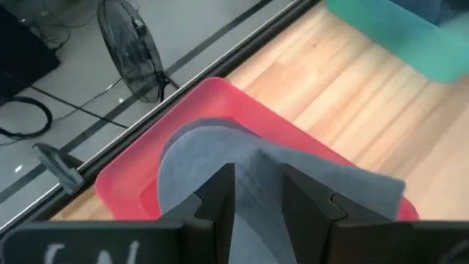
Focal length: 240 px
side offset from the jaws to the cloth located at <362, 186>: 82mm to the right
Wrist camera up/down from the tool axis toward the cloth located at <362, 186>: Down
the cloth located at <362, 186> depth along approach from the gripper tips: 54mm
